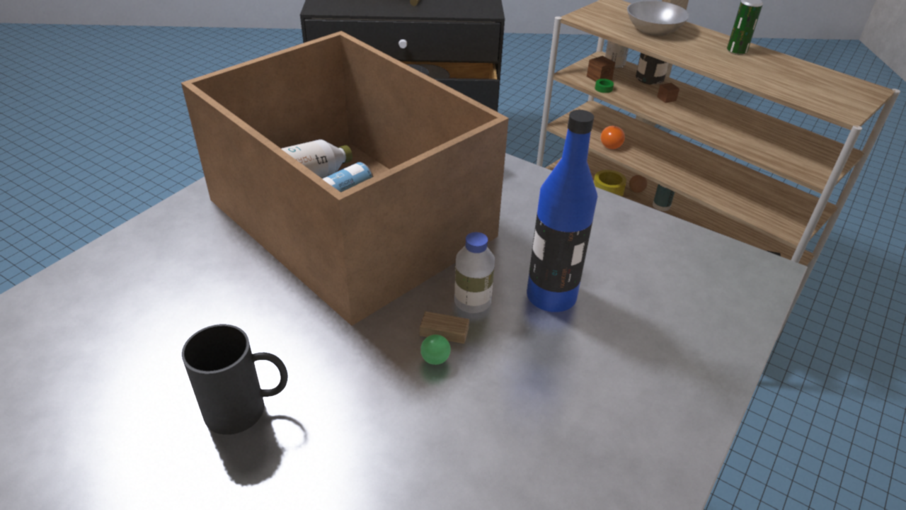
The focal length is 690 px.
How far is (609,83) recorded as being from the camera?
200.1cm

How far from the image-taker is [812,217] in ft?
5.521

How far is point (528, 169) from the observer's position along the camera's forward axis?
1.285m

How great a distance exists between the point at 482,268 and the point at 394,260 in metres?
0.125

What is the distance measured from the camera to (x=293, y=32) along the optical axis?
3953mm

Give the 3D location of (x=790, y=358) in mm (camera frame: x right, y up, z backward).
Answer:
(1069, -328, -2175)

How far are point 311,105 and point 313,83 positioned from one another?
3.9cm

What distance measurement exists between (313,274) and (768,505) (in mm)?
1439

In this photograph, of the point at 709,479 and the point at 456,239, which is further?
the point at 456,239

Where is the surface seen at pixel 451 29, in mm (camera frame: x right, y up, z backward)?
(-6, 752, -2294)

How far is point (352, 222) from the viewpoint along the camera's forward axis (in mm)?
865

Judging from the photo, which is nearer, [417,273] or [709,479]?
[709,479]

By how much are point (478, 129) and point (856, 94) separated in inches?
46.08

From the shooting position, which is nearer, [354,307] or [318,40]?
[354,307]

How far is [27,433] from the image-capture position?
2.705 feet

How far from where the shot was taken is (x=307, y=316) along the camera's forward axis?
984 mm

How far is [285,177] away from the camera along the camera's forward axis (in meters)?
0.914
